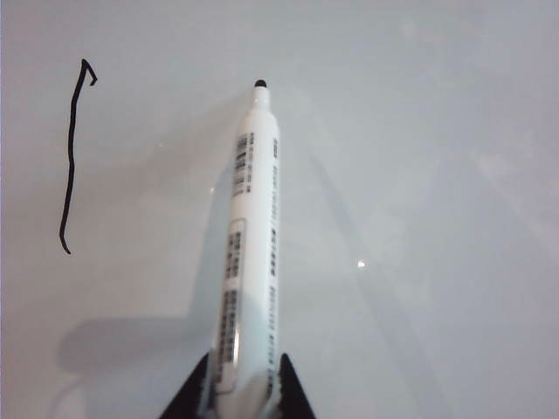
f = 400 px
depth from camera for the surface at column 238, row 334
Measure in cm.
9.5cm.
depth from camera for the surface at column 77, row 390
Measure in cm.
27.2cm.
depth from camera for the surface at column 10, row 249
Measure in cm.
24.0cm.
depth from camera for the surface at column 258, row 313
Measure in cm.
9.9cm.
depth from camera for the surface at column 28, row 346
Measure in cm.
26.5cm.
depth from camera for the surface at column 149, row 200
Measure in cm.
22.2cm.
